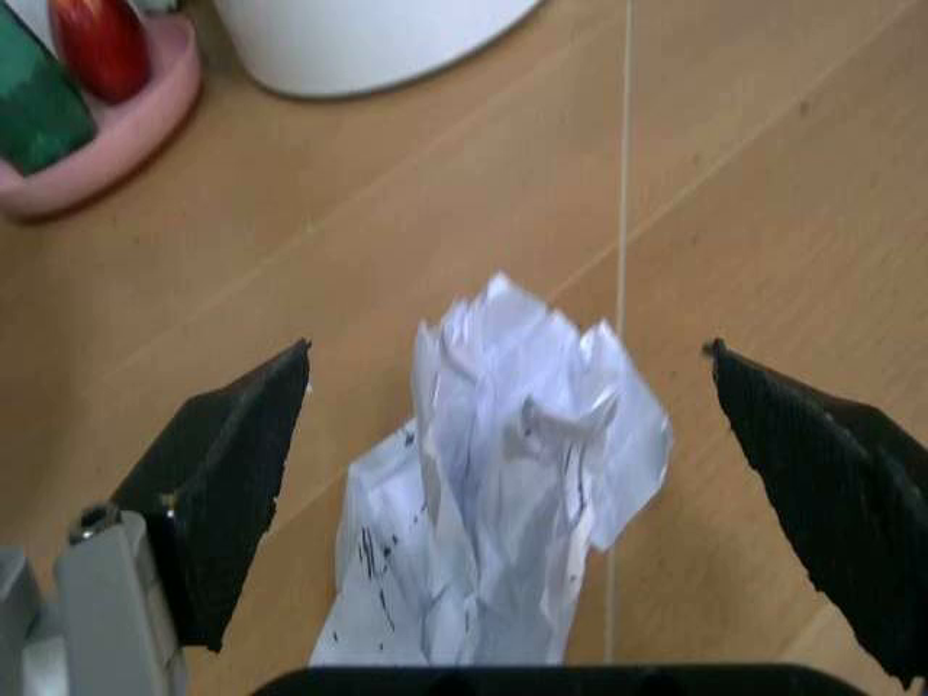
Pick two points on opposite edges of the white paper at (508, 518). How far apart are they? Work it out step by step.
Physical size ≈ 8.2 cm
Opposite edges: (373, 451), (585, 556)
Apparent size = √((585 − 373)² + (556 − 451)²) = 237 px
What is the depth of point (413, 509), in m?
0.16
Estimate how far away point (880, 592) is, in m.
0.07
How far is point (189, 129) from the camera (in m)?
0.41
